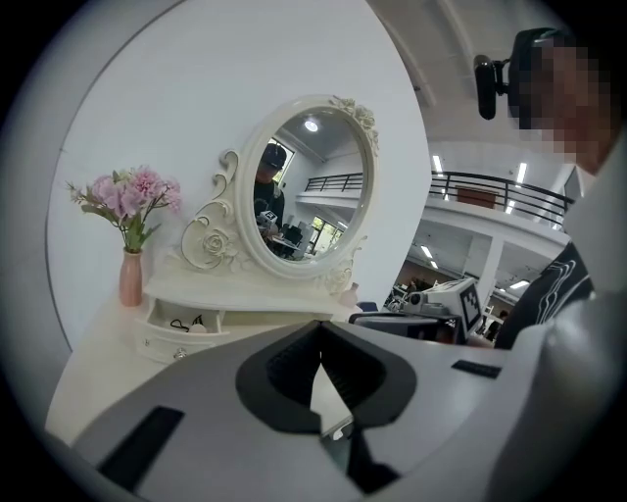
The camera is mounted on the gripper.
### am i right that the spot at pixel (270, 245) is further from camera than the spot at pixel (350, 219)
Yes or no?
No.

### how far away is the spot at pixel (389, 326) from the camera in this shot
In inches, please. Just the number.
5.2

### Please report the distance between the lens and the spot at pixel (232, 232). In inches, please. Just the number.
14.3

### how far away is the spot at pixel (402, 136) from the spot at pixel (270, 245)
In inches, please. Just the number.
36.2

